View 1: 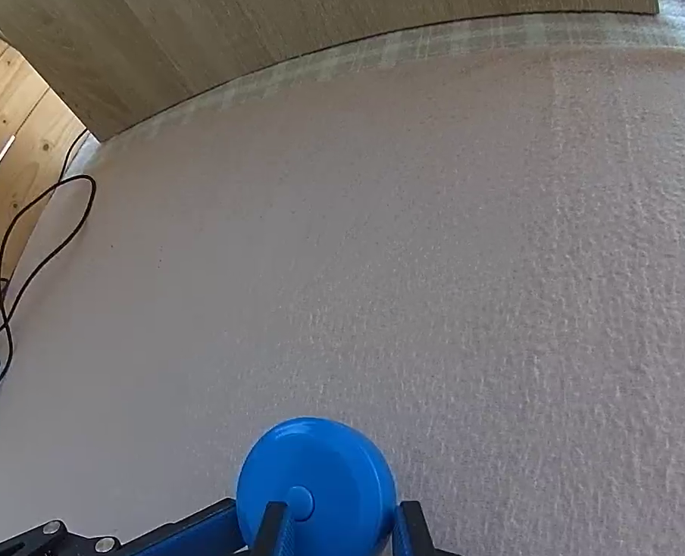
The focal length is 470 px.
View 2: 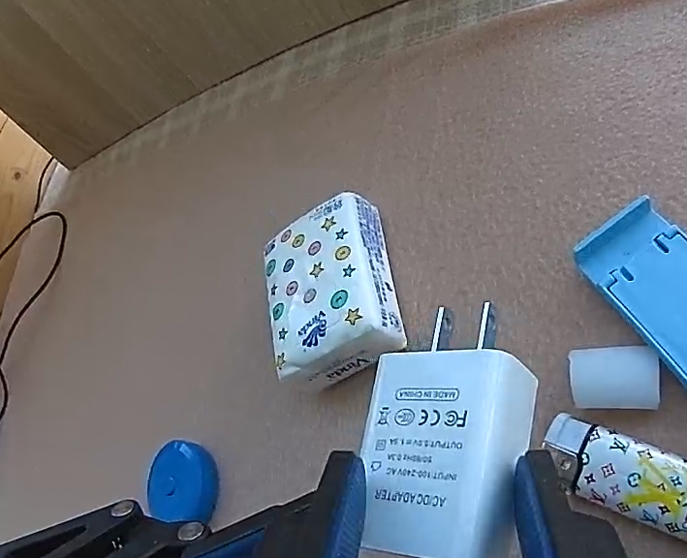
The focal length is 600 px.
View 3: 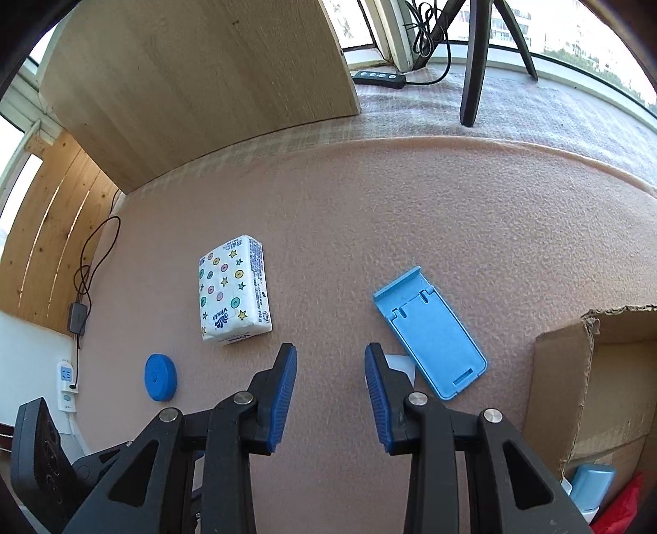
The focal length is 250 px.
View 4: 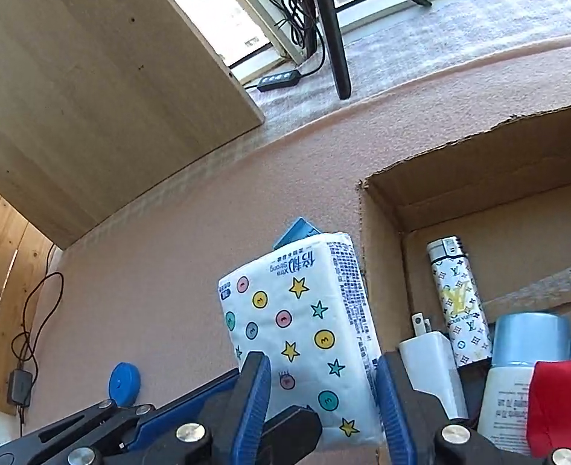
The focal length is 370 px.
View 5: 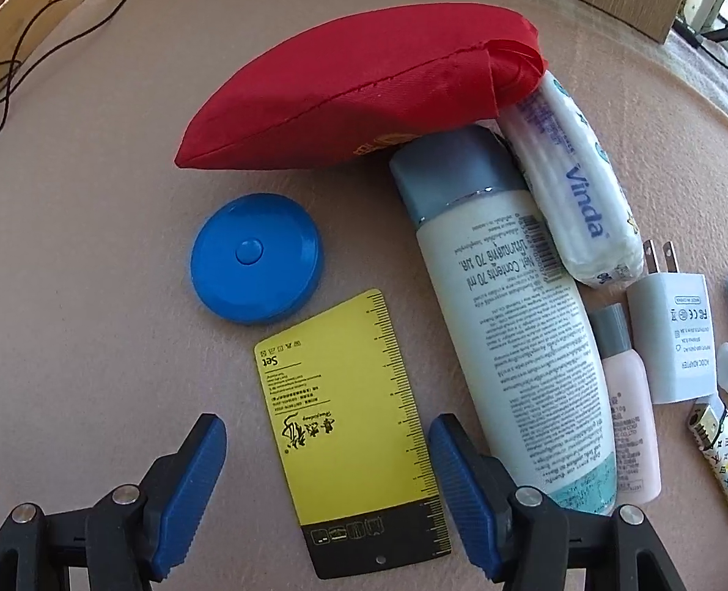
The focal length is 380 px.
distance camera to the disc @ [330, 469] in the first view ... 116 mm
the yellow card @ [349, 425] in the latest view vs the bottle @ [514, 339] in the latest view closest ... the bottle
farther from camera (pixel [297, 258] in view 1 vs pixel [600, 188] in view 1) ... pixel [297, 258] in view 1
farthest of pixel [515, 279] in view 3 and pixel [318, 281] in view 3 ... pixel [318, 281] in view 3
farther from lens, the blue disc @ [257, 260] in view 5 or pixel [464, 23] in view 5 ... the blue disc @ [257, 260] in view 5
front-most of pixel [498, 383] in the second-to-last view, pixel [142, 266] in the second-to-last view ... pixel [498, 383] in the second-to-last view
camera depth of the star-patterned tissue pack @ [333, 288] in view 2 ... 240 mm
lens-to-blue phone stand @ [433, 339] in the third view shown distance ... 136 mm
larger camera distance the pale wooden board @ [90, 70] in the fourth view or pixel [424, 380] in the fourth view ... the pale wooden board @ [90, 70] in the fourth view
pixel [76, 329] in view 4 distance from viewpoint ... 497 mm
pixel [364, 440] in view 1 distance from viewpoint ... 121 mm
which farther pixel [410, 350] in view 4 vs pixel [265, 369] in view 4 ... pixel [410, 350] in view 4
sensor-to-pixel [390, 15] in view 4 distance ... 430 mm
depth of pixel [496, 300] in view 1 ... 168 mm
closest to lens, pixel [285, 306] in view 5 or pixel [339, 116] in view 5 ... pixel [339, 116] in view 5
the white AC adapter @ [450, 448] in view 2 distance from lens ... 117 mm
